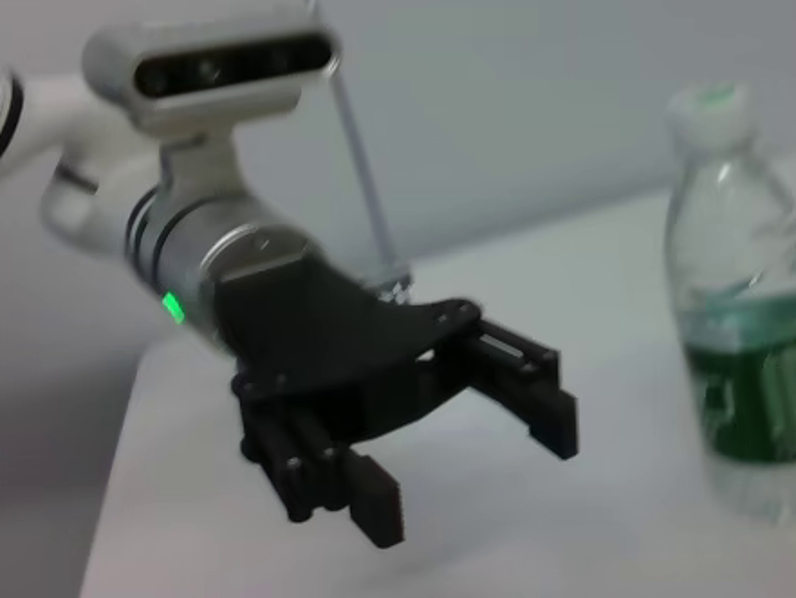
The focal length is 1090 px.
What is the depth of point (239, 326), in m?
0.394
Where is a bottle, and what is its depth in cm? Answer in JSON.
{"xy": [739, 248], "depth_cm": 41.8}
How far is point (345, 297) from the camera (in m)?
0.404
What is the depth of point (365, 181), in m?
0.849
